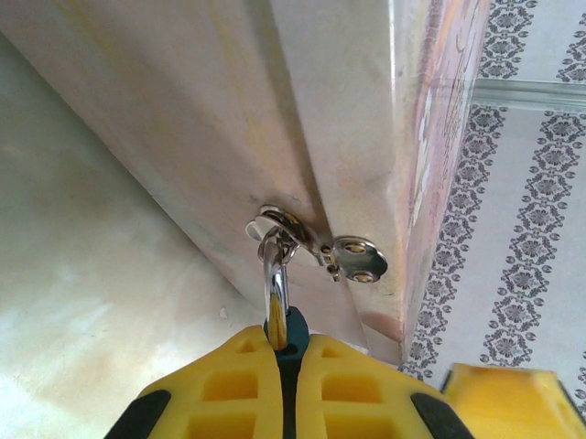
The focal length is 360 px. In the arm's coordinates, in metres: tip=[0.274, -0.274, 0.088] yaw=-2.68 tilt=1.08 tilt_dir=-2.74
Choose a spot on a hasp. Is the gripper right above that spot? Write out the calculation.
Hasp: pixel (352, 259)
Spot straight below the gripper: (106, 272)
Offset right in the image ≈ 0.011 m
Offset up in the image ≈ 0.027 m
Image right, in the arm's axes = (cos(yaw), sin(yaw)) = (cos(-2.68), sin(-2.68)) = (-0.895, -0.445)
Image up, in the arm's axes = (-sin(yaw), cos(yaw)) = (0.445, -0.895)
Move = offset right × image right + offset up × image up = 0.011 × (-0.895, -0.445) + 0.027 × (0.445, -0.895) = (0.002, -0.029) m
Goal = tip + move = (0.274, -0.274) + (0.002, -0.029) = (0.276, -0.303) m
Distance to move = √(0.002² + (-0.029)²) = 0.029 m
Lined up (within 0.02 m)? 0.029 ≥ 0.02, so no
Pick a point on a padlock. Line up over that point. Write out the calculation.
Padlock: pixel (293, 324)
Spot straight below the gripper: (106, 272)
Offset right in the image ≈ 0.000 m
Offset up in the image ≈ 0.010 m (measured parallel to the ground, though from here the point appears below the landing spot)
Image right, in the arm's axes = (cos(yaw), sin(yaw)) = (cos(-2.68), sin(-2.68)) = (-0.895, -0.445)
Image up, in the arm's axes = (-sin(yaw), cos(yaw)) = (0.445, -0.895)
Move = offset right × image right + offset up × image up = 0.000 × (-0.895, -0.445) + 0.010 × (0.445, -0.895) = (0.004, -0.009) m
Goal = tip + move = (0.274, -0.274) + (0.004, -0.009) = (0.278, -0.283) m
Distance to move = √(0.004² + (-0.009)²) = 0.010 m
Already lined up (within 0.02 m)? 0.010 < 0.02, so yes
